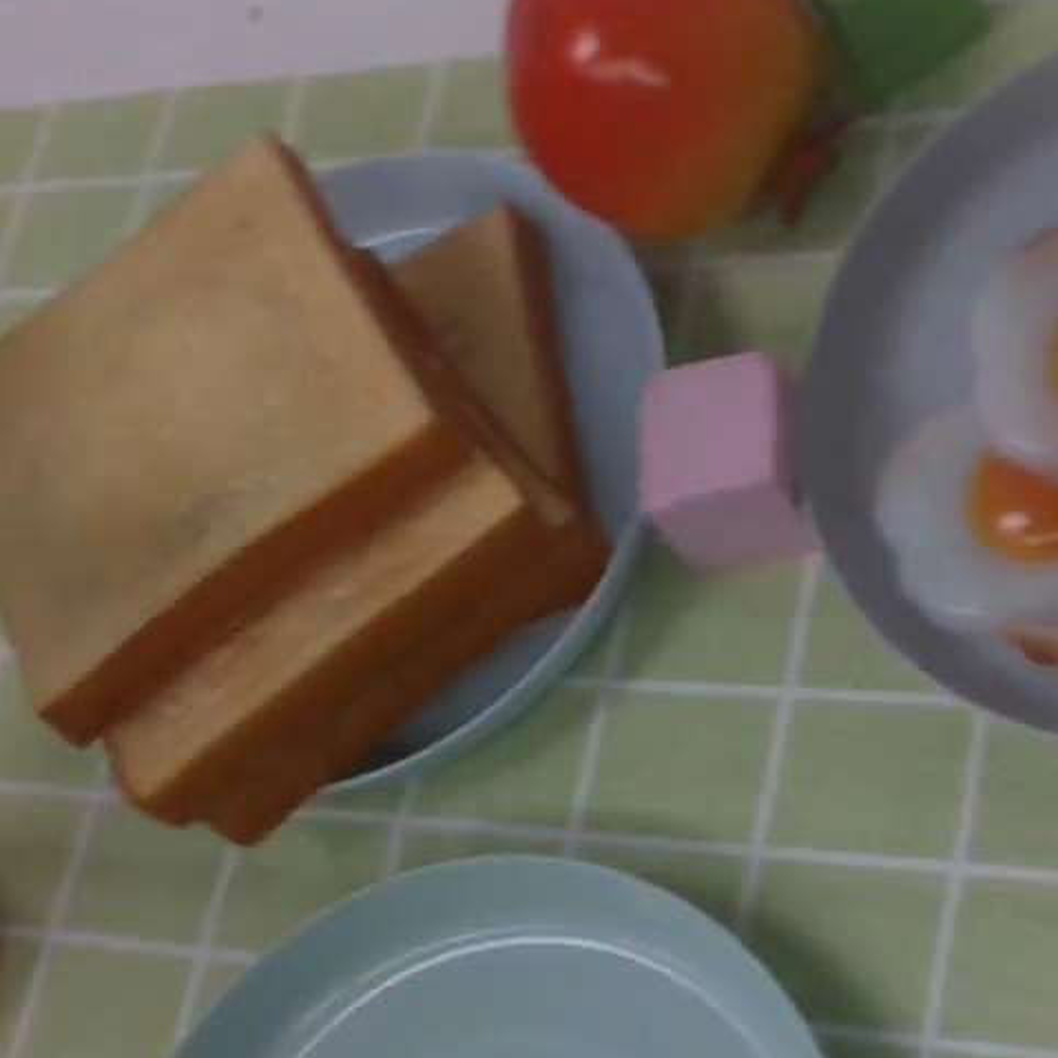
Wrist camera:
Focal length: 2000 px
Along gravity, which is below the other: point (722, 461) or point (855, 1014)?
point (855, 1014)
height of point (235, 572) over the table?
about 7.1 cm
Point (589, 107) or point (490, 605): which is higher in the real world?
point (589, 107)
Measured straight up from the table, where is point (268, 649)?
about 5.7 cm
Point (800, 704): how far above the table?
about 0.0 cm
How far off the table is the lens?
about 40.3 cm
